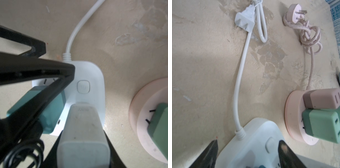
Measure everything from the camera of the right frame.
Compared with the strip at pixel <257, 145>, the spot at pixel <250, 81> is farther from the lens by 4.1 cm.
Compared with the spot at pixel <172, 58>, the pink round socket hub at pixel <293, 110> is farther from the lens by 9.1 cm.
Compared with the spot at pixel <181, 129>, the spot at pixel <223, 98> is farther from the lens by 3.1 cm.
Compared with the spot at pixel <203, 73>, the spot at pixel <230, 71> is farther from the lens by 2.2 cm.
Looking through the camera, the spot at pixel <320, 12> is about 41.2 cm away.
